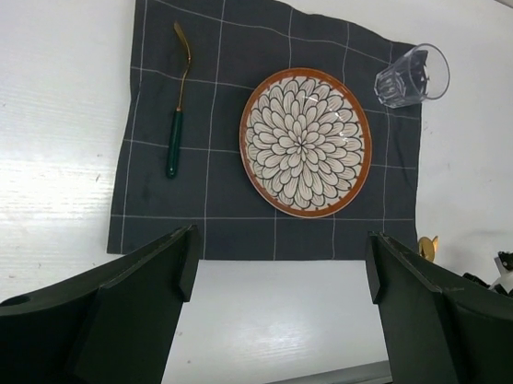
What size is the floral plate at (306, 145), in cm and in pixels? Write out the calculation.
Physical size ≈ 20.6 cm
Edges: (305, 68), (305, 216)
Size in pixels = 216 - 68 = 148 px
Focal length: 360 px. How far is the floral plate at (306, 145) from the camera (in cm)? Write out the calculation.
Depth = focal length · physical size / size in pixels = 360 · 20.6 / 148 = 50.1 cm
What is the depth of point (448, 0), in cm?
67.9
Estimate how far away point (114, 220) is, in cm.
41.6
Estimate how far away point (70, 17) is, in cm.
40.3
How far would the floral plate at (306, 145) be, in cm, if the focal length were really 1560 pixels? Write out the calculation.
Depth = focal length · physical size / size in pixels = 1560 · 20.6 / 148 = 217.1 cm
